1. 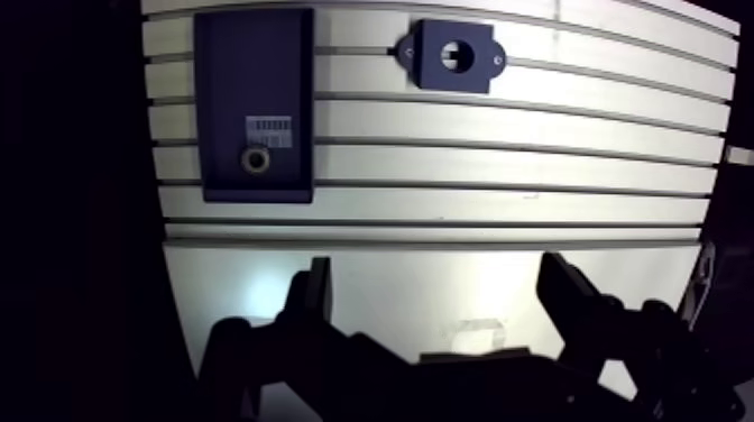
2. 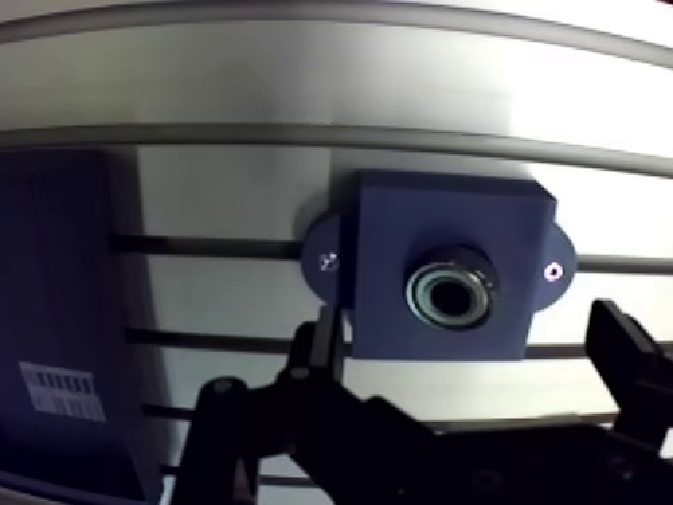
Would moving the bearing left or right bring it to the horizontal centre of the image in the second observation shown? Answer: left
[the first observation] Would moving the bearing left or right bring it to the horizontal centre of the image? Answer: right
